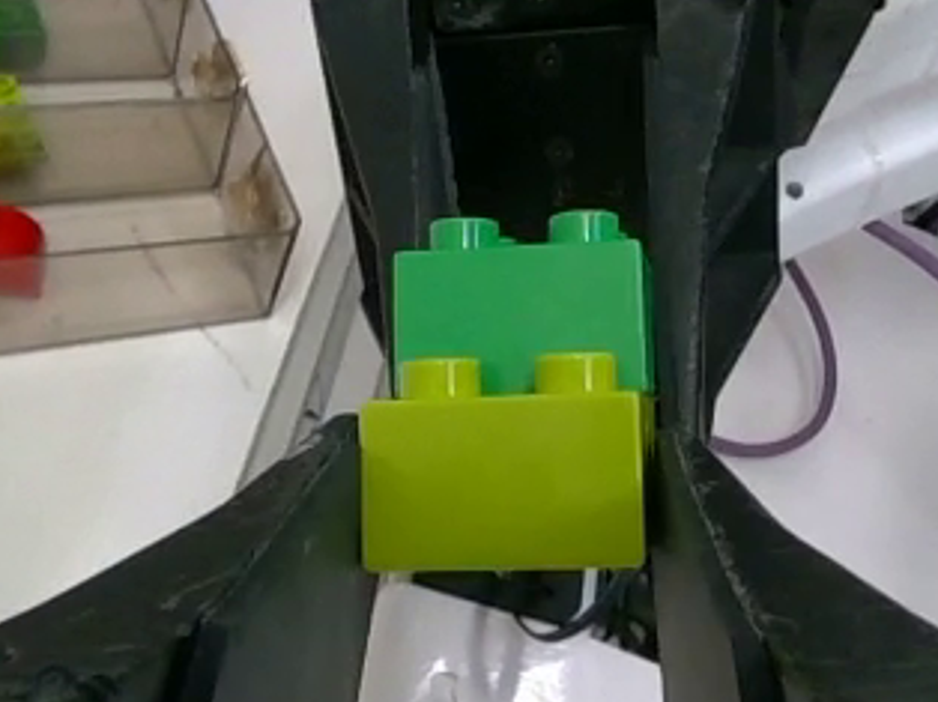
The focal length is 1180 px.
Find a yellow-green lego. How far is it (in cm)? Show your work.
Position in the image: (521, 479)
Endpoints: (362, 463), (643, 463)
Apparent size = 643 − 362 = 281 px
Actual size ≈ 3.2 cm
Depth = focal length × actual size / apparent size = 1180 × 3.2 / 281 = 13.4 cm
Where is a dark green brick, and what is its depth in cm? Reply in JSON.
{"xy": [10, 31], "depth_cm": 53.7}
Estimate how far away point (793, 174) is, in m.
0.43
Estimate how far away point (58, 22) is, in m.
0.54
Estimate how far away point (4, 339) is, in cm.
46.3
